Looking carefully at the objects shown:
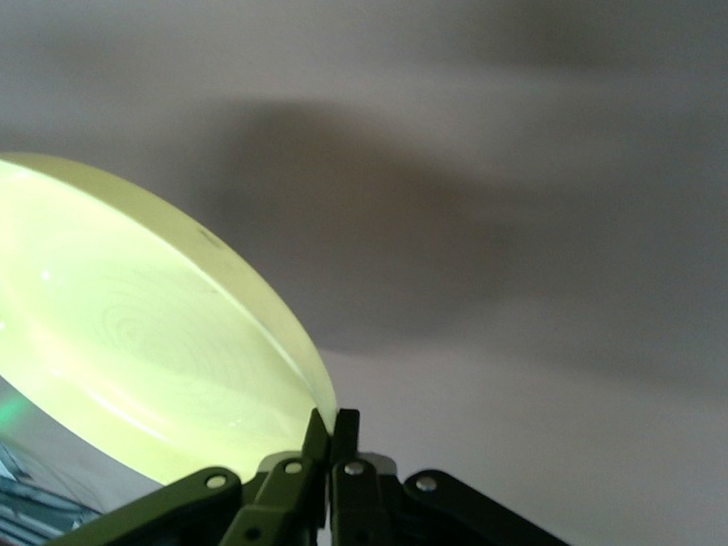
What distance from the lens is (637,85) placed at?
0.618ft

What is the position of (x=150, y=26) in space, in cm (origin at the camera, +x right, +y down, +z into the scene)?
(-12.4, -14.2, 25.0)

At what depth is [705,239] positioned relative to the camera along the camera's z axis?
21.2 cm

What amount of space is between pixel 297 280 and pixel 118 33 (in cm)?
18.7

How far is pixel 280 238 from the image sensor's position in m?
0.304

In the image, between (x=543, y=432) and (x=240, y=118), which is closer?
(x=240, y=118)

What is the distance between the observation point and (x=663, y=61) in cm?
18.1

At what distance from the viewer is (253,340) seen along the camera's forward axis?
152 millimetres

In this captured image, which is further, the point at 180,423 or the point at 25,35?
the point at 25,35

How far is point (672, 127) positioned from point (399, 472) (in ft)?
1.140

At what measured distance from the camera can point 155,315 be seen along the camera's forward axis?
16.3 centimetres

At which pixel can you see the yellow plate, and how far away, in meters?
(149, 342), 0.176 meters

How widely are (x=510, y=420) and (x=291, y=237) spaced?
0.208 metres

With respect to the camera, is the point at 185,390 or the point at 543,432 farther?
the point at 543,432

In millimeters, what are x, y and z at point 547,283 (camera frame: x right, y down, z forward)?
(104, 5, 253)

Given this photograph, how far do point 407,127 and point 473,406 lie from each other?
0.690 ft

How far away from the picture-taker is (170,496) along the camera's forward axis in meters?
0.105

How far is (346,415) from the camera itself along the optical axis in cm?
15.2
